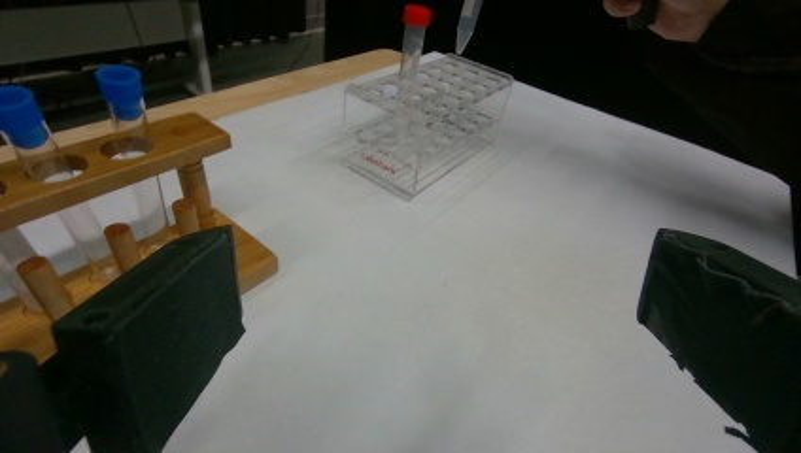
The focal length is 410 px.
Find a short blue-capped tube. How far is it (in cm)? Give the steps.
Position in the image: (23, 127)
Opposite edges: (24, 87), (24, 148)
Apparent size = 148 − 87 = 61 px
Real size ≈ 2.3 cm
Distance from the camera = focal length × real size / apparent size = 410 × 2.3 / 61 = 15.5 cm
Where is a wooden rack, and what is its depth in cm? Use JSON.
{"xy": [187, 136], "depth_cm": 21.6}
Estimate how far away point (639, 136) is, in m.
0.513
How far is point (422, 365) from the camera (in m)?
0.227
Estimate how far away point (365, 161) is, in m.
0.361
